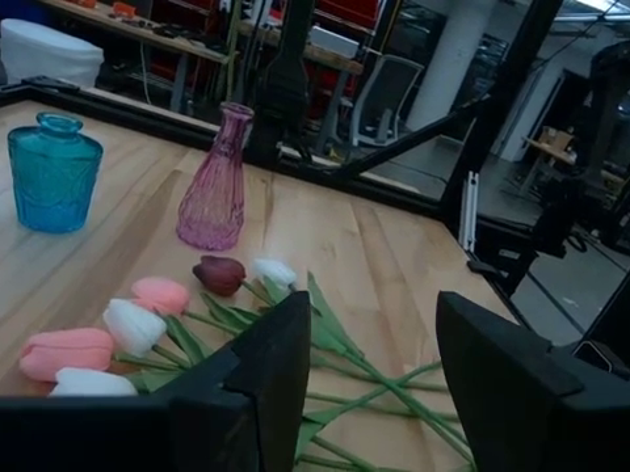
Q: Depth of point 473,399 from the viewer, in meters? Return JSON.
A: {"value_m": 0.083}
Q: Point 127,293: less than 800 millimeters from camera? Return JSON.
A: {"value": true}
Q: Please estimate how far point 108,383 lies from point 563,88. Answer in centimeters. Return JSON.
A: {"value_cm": 542.3}
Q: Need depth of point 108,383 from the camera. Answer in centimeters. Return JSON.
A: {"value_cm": 24.9}
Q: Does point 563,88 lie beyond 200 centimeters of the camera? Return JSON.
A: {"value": true}
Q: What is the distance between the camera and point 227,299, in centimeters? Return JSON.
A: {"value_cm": 39.4}
